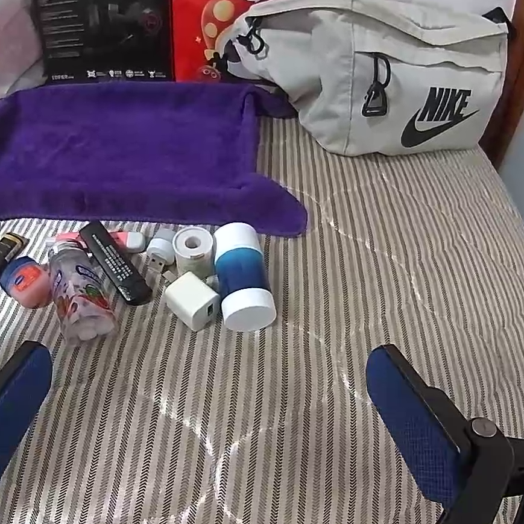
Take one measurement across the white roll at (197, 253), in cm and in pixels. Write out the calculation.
Real size ≈ 2.7 cm
Endpoints: (174, 253), (211, 253)
Size in pixels = 211 - 174 = 37 px
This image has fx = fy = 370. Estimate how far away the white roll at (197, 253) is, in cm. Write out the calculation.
Depth = focal length × real size / size in pixels = 370 × 2.7 / 37 = 27.0 cm
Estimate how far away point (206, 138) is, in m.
0.407
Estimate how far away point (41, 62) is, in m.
0.508
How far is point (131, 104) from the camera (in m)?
0.449
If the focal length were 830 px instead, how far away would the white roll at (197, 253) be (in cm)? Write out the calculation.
Depth = focal length × real size / size in pixels = 830 × 2.7 / 37 = 60.6 cm
